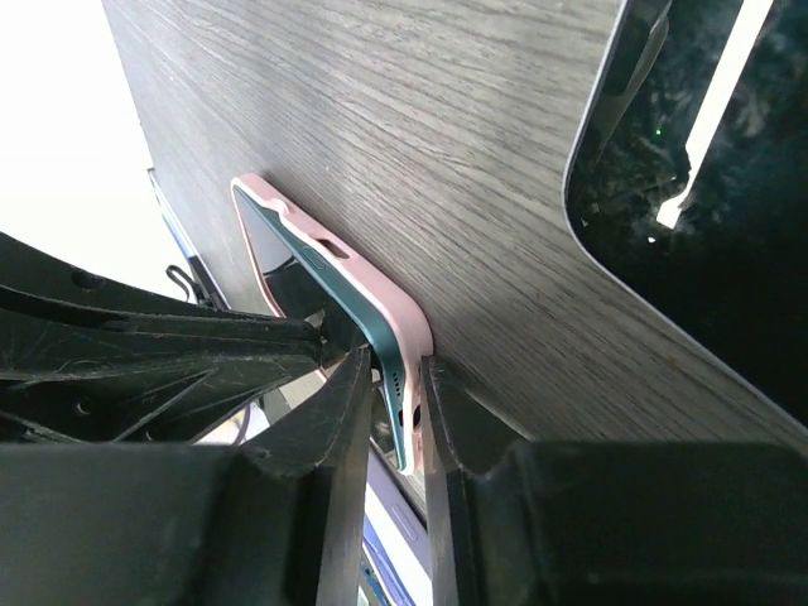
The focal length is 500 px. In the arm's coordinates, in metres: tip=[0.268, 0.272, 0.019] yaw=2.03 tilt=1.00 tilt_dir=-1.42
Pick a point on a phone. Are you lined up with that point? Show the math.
Phone: pixel (323, 284)
Going straight down, the gripper lands at: (396, 362)
Offset right in the picture ~ -0.035 m
Offset up in the picture ~ 0.010 m
Picture right, in the arm's axes = (cos(yaw), sin(yaw)) = (cos(2.03), sin(2.03)) = (-0.443, 0.896)
Picture up, in the arm's axes = (-sin(yaw), cos(yaw)) = (-0.896, -0.443)
Move = offset right * picture right + offset up * picture up = -0.035 * (-0.443, 0.896) + 0.010 * (-0.896, -0.443) = (0.007, -0.036) m
Goal = tip + move = (0.268, 0.272) + (0.007, -0.036) = (0.275, 0.236) m
Distance to move = sqrt(0.007**2 + (-0.036)**2) = 0.037 m
Lined up (within 0.02 m)? 0.037 >= 0.02, so no
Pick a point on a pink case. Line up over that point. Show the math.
Pink case: pixel (394, 303)
Going straight down, the gripper lands at: (396, 362)
Offset right in the picture ~ -0.008 m
Offset up in the picture ~ 0.015 m
Picture right, in the arm's axes = (cos(yaw), sin(yaw)) = (cos(2.03), sin(2.03)) = (-0.443, 0.896)
Picture up, in the arm's axes = (-sin(yaw), cos(yaw)) = (-0.896, -0.443)
Move = offset right * picture right + offset up * picture up = -0.008 * (-0.443, 0.896) + 0.015 * (-0.896, -0.443) = (-0.010, -0.014) m
Goal = tip + move = (0.268, 0.272) + (-0.010, -0.014) = (0.258, 0.258) m
Distance to move = sqrt((-0.010)**2 + (-0.014)**2) = 0.017 m
Lined up before moving (within 0.02 m)? 0.017 < 0.02, so yes
